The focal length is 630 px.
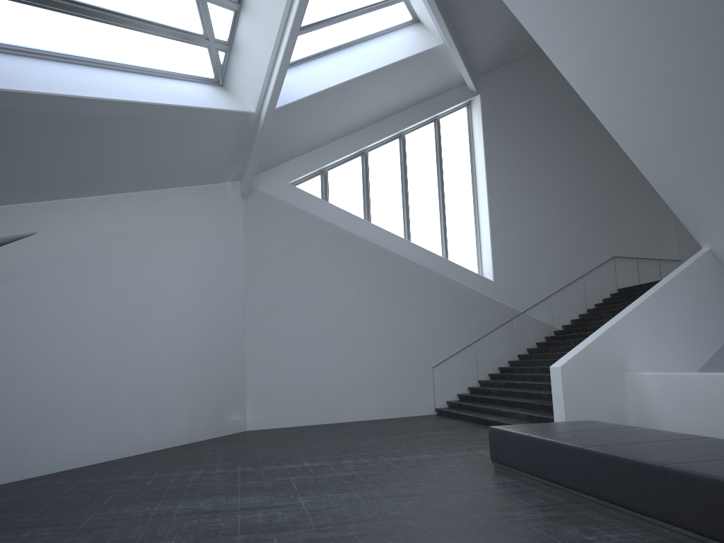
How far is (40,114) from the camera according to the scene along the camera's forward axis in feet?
28.7

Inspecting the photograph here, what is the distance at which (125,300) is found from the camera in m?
11.2

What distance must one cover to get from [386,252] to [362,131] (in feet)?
11.2

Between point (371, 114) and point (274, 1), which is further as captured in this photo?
point (371, 114)

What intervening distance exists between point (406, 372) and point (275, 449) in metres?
6.31

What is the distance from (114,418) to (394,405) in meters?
7.76

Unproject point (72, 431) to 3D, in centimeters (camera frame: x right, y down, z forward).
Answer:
(-455, 252, 986)

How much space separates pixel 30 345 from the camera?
926cm

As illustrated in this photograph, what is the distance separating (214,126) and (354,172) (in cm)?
570

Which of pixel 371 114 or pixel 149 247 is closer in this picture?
pixel 149 247

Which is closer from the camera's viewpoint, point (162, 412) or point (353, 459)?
point (353, 459)

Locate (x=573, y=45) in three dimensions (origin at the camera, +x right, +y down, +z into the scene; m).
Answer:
(3.75, -4.00, 11.10)

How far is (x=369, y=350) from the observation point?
53.8ft

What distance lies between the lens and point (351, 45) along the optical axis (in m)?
15.9

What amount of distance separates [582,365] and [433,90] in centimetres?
1030

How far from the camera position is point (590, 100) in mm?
12241

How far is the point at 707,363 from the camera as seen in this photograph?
21.4m

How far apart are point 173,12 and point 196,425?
7955 mm

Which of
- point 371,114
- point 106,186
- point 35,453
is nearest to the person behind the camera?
point 35,453

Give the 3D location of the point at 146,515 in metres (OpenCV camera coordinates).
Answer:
(-2.19, 2.49, 6.38)

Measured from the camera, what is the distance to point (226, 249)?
571 inches

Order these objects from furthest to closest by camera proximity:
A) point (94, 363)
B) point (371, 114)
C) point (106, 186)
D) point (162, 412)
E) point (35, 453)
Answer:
point (371, 114), point (162, 412), point (106, 186), point (94, 363), point (35, 453)

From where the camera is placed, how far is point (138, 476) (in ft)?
28.8
